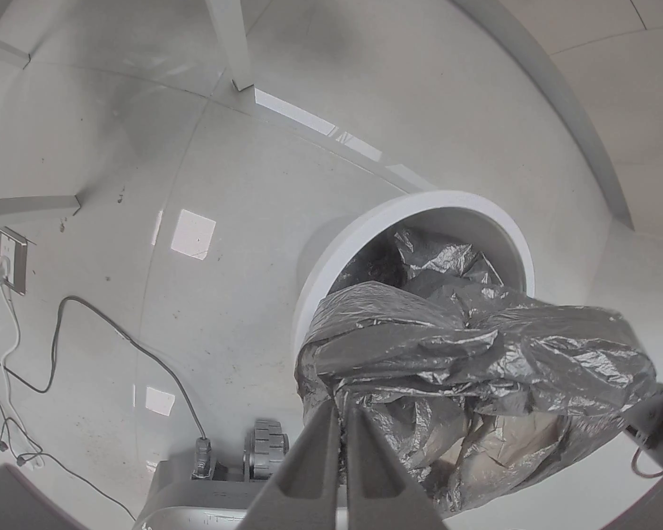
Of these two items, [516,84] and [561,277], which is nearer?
[516,84]

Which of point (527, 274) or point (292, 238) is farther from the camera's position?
point (292, 238)

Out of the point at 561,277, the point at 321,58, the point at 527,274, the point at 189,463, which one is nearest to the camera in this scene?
the point at 527,274

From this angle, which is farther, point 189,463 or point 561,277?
point 561,277

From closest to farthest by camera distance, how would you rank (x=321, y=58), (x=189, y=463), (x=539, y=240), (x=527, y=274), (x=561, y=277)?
1. (x=527, y=274)
2. (x=321, y=58)
3. (x=189, y=463)
4. (x=539, y=240)
5. (x=561, y=277)

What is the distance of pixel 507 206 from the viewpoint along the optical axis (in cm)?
46.2

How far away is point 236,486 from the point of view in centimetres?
26.8

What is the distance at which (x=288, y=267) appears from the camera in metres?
0.387

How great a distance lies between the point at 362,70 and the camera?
338 millimetres

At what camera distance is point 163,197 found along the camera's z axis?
1.043ft

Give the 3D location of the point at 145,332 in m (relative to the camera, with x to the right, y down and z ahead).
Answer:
(-0.320, 0.113, 0.351)

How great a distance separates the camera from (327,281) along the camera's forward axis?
143 millimetres

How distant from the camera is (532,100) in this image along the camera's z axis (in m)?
0.420

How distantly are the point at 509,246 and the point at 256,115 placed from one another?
364 millimetres

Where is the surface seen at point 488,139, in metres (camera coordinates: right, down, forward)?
(0.319, -0.260, 0.416)

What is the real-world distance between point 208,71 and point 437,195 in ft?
1.250

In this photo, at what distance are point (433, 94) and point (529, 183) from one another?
1.059 ft

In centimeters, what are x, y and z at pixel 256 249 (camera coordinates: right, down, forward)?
(-11.5, -2.5, 36.9)

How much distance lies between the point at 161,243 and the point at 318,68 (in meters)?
0.363

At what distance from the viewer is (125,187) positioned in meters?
0.299

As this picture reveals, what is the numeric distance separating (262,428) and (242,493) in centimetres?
13.5

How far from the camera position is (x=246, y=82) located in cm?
29.4

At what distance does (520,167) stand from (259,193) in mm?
557
